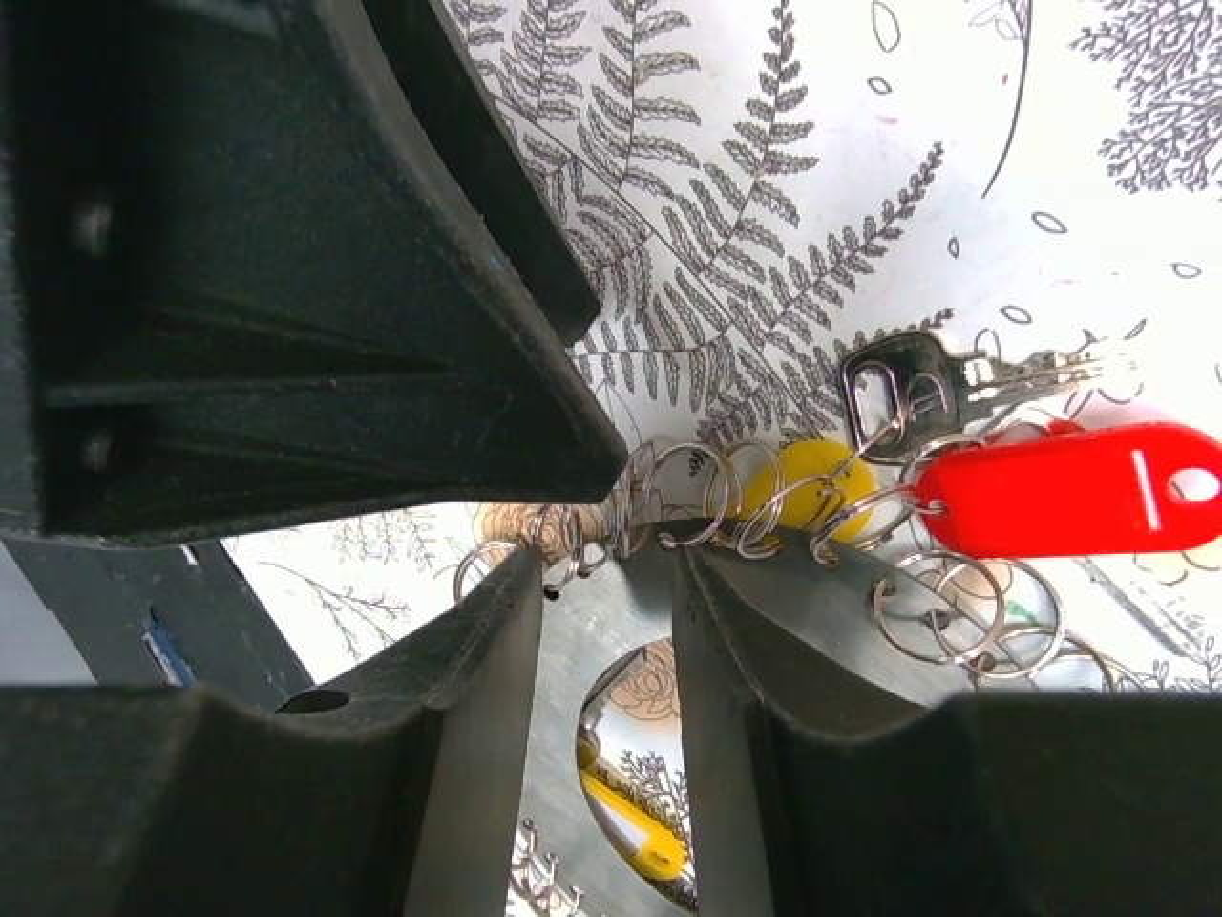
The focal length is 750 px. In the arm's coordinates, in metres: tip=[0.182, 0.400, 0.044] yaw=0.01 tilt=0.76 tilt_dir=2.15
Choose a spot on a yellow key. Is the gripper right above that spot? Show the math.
Yellow key: at (812, 457)
Spot straight below the gripper: (651, 529)
Gap right in the image ≈ 0.033 m
Gap up in the image ≈ 0.019 m
Image right, in the arm's axes = (cos(yaw), sin(yaw)) = (cos(0.01), sin(0.01)) = (1.000, 0.010)
Image up, in the arm's axes = (-sin(yaw), cos(yaw)) = (-0.010, 1.000)
Move = gap right × image right + gap up × image up = 0.033 × (1.000, 0.010) + 0.019 × (-0.010, 1.000) = (0.033, 0.019) m
New position = tip + move = (0.182, 0.400) + (0.033, 0.019) = (0.215, 0.419) m
Length of the move = √(0.033² + 0.019²) = 0.038 m
Lined up (within 0.02 m)? 0.038 ≥ 0.02, so no
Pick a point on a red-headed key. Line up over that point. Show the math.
Red-headed key: at (1072, 495)
Spot straight below the gripper: (651, 529)
Gap right in the image ≈ 0.079 m
Gap up in the image ≈ 0.020 m
Image right, in the arm's axes = (cos(yaw), sin(yaw)) = (cos(0.01), sin(0.01)) = (1.000, 0.010)
Image up, in the arm's axes = (-sin(yaw), cos(yaw)) = (-0.010, 1.000)
Move = gap right × image right + gap up × image up = 0.079 × (1.000, 0.010) + 0.020 × (-0.010, 1.000) = (0.079, 0.021) m
New position = tip + move = (0.182, 0.400) + (0.079, 0.021) = (0.261, 0.421) m
Length of the move = √(0.079² + 0.021²) = 0.082 m
Already lined up (within 0.02 m)? 0.082 ≥ 0.02, so no
